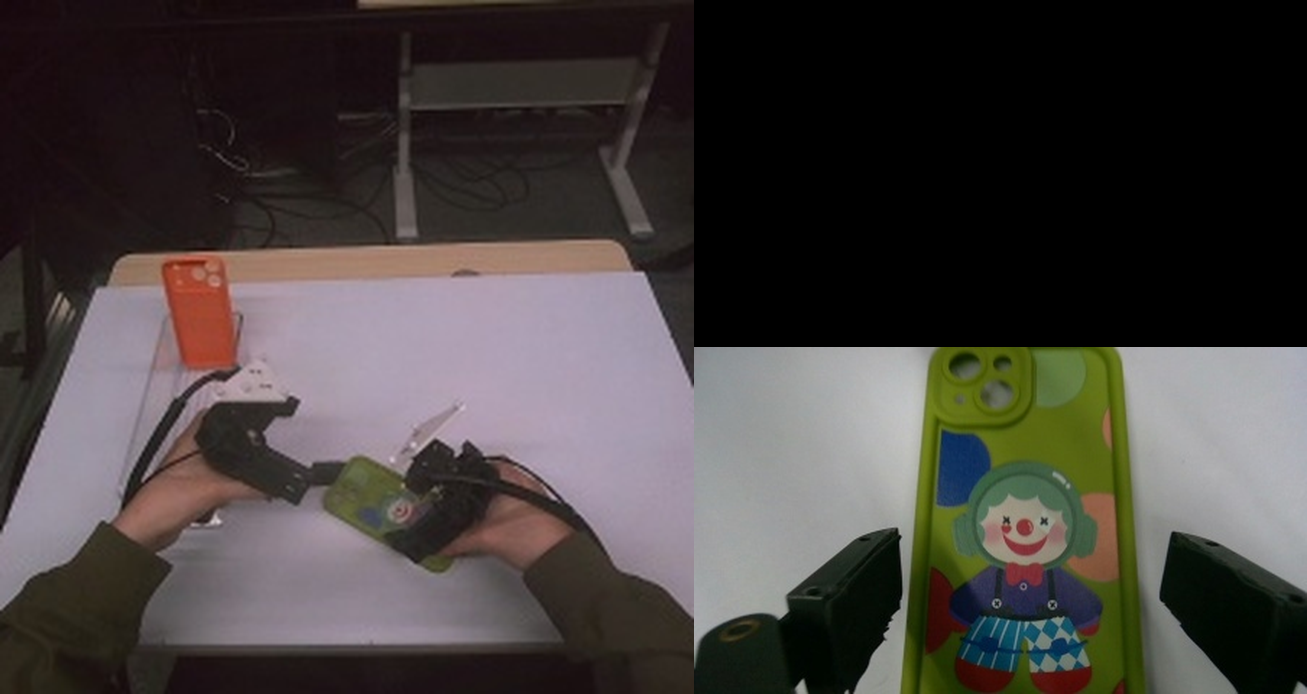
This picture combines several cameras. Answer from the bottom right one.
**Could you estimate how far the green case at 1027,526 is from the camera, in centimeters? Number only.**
11

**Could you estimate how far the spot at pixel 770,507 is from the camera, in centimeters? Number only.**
13

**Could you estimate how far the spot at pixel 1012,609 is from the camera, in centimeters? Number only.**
10

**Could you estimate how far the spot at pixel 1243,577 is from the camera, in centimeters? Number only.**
6

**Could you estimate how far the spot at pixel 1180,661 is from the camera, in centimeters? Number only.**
11

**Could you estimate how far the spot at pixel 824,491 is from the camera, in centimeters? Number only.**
13

